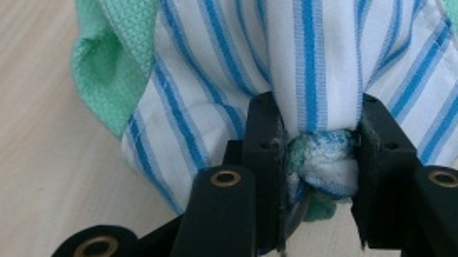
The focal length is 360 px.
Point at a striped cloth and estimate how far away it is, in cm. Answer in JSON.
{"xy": [301, 14], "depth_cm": 8.5}
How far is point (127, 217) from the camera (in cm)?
16.5
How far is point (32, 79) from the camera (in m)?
0.182
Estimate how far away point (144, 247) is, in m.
0.063
